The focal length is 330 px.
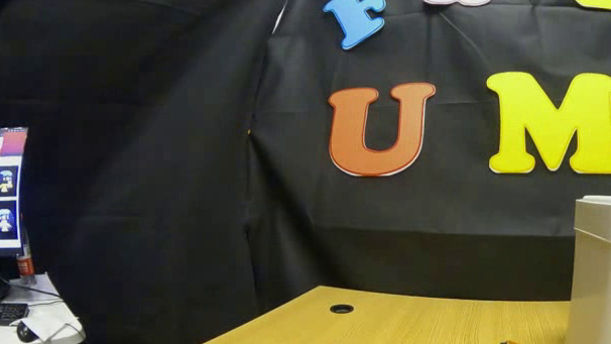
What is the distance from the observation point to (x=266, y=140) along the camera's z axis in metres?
1.001

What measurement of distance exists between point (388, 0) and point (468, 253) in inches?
37.89

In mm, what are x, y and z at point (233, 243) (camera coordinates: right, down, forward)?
(-223, 224, 923)

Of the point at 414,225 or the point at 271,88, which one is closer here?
the point at 414,225

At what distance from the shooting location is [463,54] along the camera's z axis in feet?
2.601

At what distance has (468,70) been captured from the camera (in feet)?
2.552

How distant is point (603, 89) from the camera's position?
22.19 inches

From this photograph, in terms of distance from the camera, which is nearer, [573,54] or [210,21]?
[573,54]

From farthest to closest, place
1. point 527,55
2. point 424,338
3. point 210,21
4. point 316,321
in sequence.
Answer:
point 210,21 > point 527,55 > point 316,321 > point 424,338

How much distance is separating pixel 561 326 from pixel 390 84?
2.646ft

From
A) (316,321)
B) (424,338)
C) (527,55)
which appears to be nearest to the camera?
(424,338)

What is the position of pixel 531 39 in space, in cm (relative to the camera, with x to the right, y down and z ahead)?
(58.6, -47.0, 69.0)

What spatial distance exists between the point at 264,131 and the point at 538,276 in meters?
0.912

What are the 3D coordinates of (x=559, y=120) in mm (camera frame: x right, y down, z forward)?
(615, -178, 622)

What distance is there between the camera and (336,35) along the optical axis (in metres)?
1.009

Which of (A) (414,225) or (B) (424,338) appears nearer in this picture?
(B) (424,338)

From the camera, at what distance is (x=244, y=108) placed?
3.310ft

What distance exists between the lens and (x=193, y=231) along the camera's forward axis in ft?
2.778

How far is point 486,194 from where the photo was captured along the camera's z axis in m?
0.689

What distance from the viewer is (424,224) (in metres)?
0.749

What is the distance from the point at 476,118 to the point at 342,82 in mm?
414

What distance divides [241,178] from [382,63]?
564 millimetres

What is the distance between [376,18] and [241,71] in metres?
0.471
